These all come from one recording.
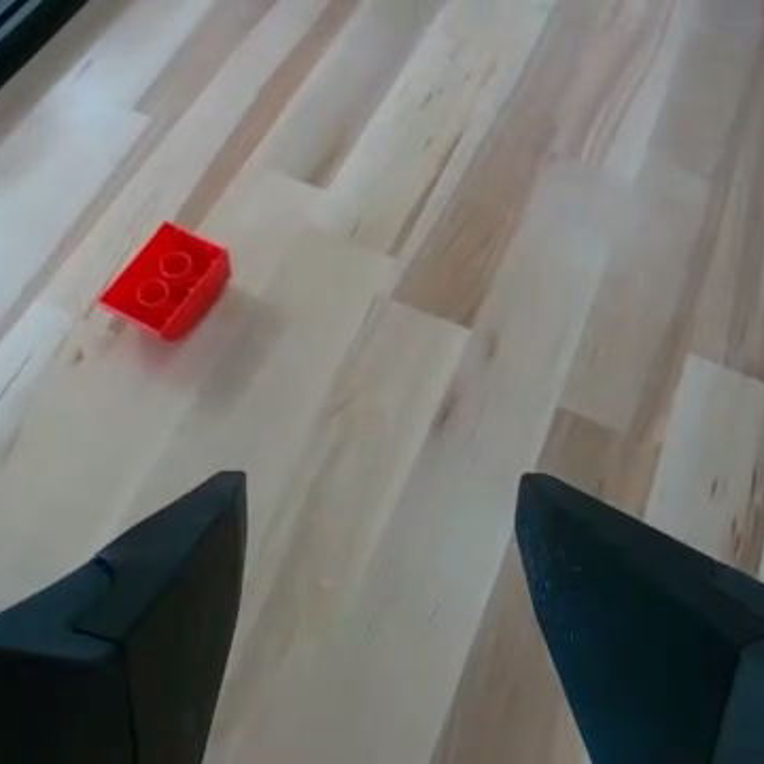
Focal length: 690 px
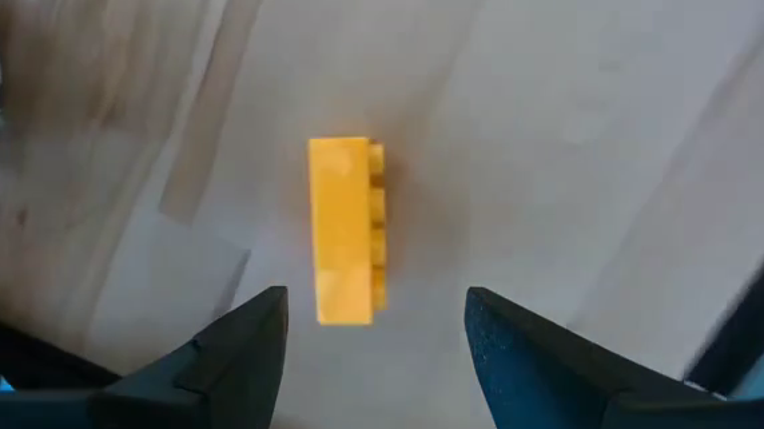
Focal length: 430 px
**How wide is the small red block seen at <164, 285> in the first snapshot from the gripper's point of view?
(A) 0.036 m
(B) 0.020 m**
A

